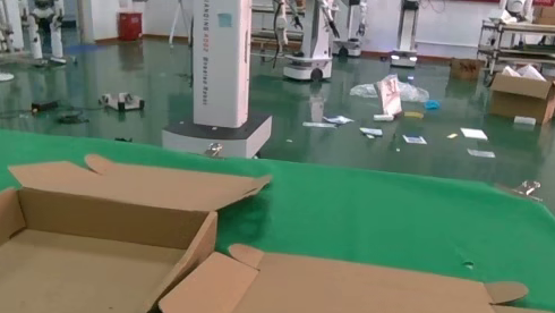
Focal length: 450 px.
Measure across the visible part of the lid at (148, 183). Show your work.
True size ≈ 31.2 cm
Endpoints: (9, 166), (251, 196)
Size in the image = √((251 - 9)² + (196 - 166)²) = 244 px
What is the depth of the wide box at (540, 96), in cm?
427.5
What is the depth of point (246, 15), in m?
2.53
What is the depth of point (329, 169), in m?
0.78
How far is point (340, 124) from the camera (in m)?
3.87
